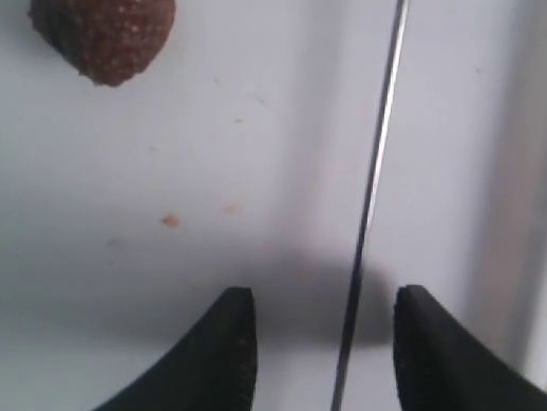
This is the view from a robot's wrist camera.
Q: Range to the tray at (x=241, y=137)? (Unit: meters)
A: roughly 0.116 meters
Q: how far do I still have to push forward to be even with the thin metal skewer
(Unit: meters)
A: roughly 0.007 meters
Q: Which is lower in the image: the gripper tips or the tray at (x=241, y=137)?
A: the gripper tips
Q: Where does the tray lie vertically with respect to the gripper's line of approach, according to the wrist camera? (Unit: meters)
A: up by 0.042 meters
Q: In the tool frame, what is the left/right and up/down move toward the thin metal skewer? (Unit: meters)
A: right by 0.007 meters, up by 0.003 meters
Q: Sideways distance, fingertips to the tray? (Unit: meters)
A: left by 0.019 meters
